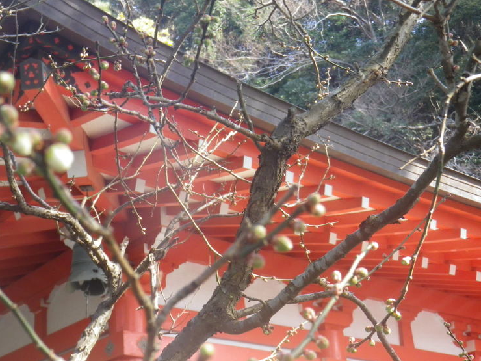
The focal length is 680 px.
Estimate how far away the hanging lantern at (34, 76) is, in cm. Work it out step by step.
Endpoints: (34, 58), (34, 89)
Physical size ≈ 13.8 cm
Apparent size = 89 - 58 = 31 px
Depth = focal length · physical size / apparent size = 680 · 13.8 / 31 = 302.7 cm
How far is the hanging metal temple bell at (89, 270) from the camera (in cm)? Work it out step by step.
Endpoints: (72, 248), (106, 290)
Physical size ≈ 30.5 cm
Apparent size = √((106 - 72)² + (290 - 248)²) = 54 px
Depth = focal length · physical size / apparent size = 680 · 30.5 / 54 = 384.1 cm
